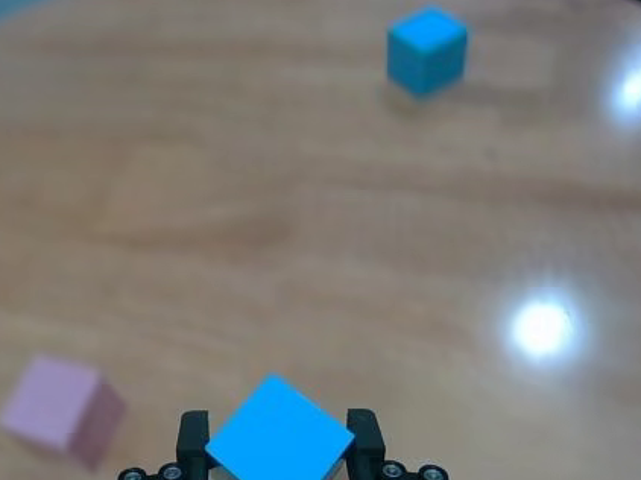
For the blue block @ x=427, y=41, the width is 0.040 meters.
Of the pink block @ x=63, y=407 and the blue block @ x=427, y=41, the one farther from the camera is the blue block.
Edge to edge, the pink block @ x=63, y=407 spans 0.040 meters.
